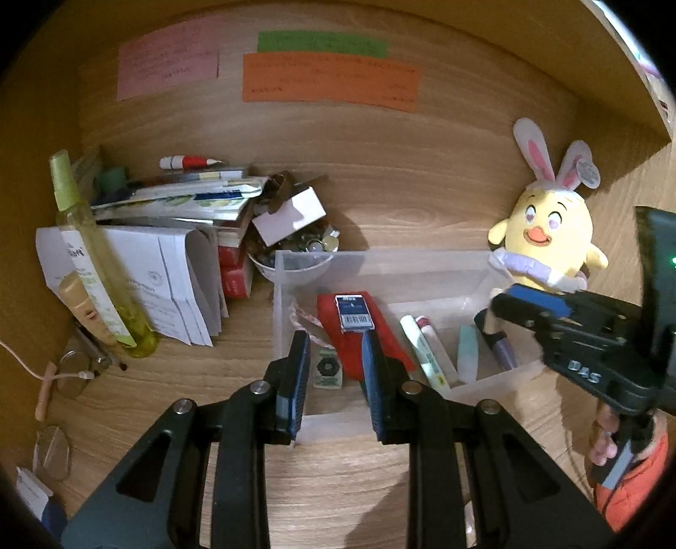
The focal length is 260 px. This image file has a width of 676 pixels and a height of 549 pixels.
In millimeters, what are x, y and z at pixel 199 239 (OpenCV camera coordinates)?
(-113, -27, 192)

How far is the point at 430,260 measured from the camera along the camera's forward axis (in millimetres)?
274

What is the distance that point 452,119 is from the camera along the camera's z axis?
0.905 ft

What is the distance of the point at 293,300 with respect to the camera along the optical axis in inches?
10.86

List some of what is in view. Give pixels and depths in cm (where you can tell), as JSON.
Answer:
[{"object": "red pouch", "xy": [382, 338]}, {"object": "clear plastic bin", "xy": [380, 259]}, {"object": "small white tile", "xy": [328, 372], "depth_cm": 21.6}, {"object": "small blue-and-white packet", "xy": [355, 311], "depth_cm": 23.1}]

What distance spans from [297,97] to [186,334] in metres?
0.284

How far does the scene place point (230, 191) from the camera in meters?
0.207

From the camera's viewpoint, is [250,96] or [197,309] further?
[250,96]

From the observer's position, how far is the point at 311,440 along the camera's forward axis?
0.178m

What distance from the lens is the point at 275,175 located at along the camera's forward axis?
27.4 centimetres

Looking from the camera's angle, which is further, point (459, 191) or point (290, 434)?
point (459, 191)

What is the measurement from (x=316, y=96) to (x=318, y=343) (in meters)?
0.270

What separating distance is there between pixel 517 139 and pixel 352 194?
0.913 feet

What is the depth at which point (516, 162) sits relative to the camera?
12.51 inches

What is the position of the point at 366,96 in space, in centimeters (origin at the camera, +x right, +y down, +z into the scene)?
(3.5, -20.7, 25.2)

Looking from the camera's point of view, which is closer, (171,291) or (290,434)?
(290,434)

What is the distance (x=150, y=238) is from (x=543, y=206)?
458 millimetres

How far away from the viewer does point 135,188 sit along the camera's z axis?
8.20 inches
